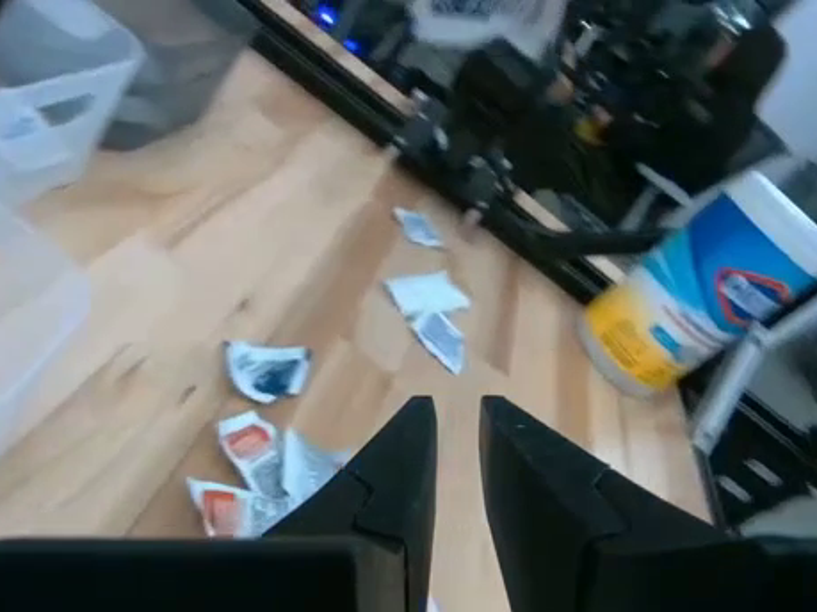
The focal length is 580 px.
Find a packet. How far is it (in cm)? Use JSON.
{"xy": [248, 434], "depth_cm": 28.2}
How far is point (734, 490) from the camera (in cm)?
71.2
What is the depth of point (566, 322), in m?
0.589
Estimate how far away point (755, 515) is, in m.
0.723
